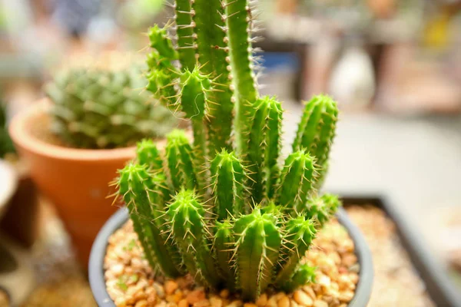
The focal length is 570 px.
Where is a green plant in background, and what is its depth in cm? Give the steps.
Position in the image: (104, 109)
Opposite edges: (51, 100), (177, 121)
Size in the image = sqrt((177 - 51)**2 + (121 - 100)**2) = 128 px
Actual size ~ 7.5 cm
Distance from the camera = focal length * actual size / size in the image = 570 * 7.5 / 128 = 33.4 cm
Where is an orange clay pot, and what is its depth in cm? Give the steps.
Position in the image: (69, 176)
Opposite edges: (24, 110), (101, 226)
Size in the image = sqrt((101 - 24)**2 + (226 - 110)**2) = 139 px
Actual size ~ 7.8 cm
Distance from the camera = focal length * actual size / size in the image = 570 * 7.8 / 139 = 32.0 cm
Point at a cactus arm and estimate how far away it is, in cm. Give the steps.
Position in the image: (144, 217)
Opposite edges: (127, 165), (167, 275)
Size in the image = sqrt((167 - 127)**2 + (275 - 165)**2) = 117 px
Actual size ~ 5.0 cm
Distance from the camera = focal length * actual size / size in the image = 570 * 5.0 / 117 = 24.4 cm
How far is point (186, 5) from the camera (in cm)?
23.6
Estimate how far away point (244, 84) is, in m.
0.248
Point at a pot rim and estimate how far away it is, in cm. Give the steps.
Position in the image: (53, 149)
Opposite edges: (10, 123), (130, 156)
Size in the image = sqrt((130 - 10)**2 + (156 - 123)**2) = 124 px
Actual size ~ 7.0 cm
Distance from the camera = focal length * actual size / size in the image = 570 * 7.0 / 124 = 32.2 cm
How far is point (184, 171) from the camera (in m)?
0.253
